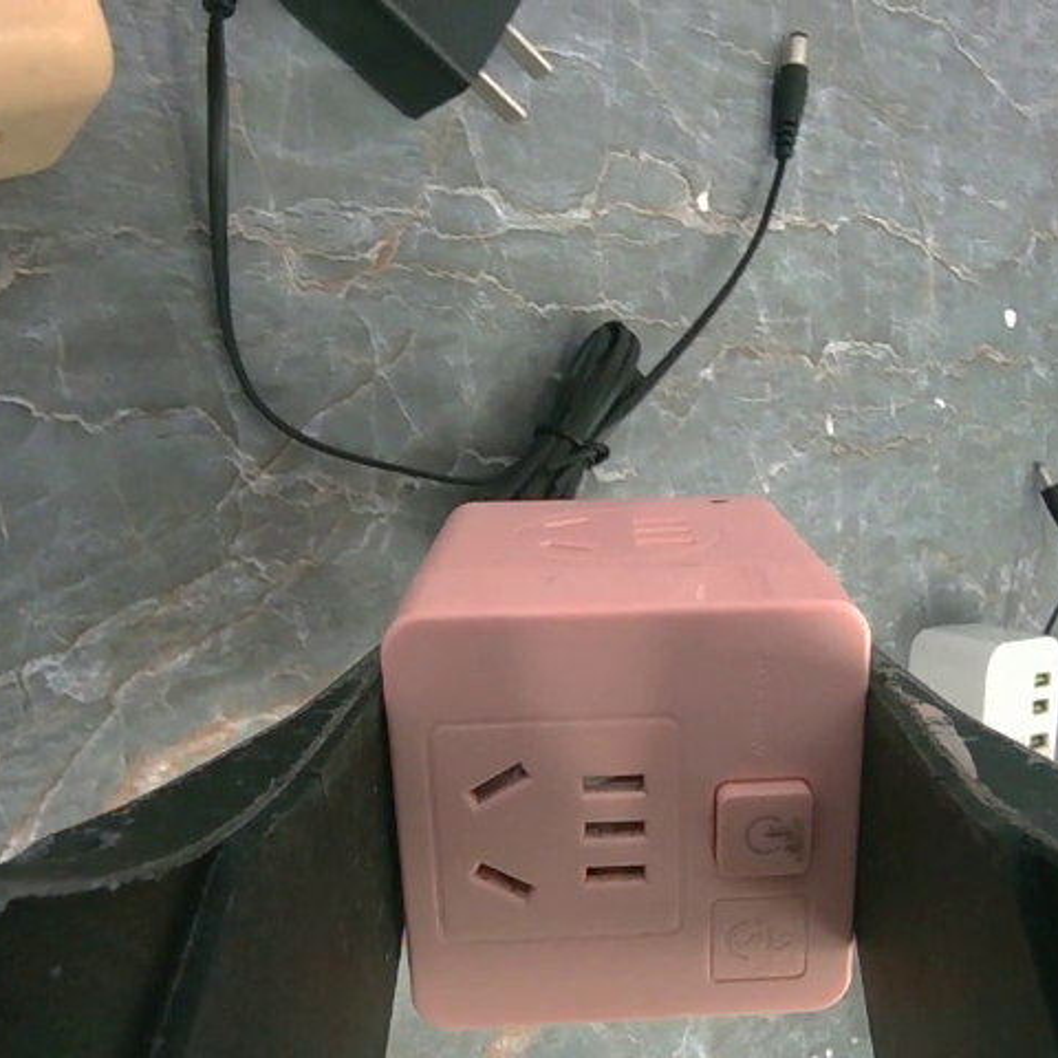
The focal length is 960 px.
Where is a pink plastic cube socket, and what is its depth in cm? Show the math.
Position in the image: (624, 649)
Edges: (393, 768), (860, 748)
Size in the image = √((860 - 393)² + (768 - 748)²) = 467 px
Actual size ≈ 5.7 cm
Distance from the camera = focal length × actual size / size in the image = 960 × 5.7 / 467 = 11.7 cm
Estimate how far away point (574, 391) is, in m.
0.218
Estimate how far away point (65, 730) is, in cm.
16.7
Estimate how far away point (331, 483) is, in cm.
19.4
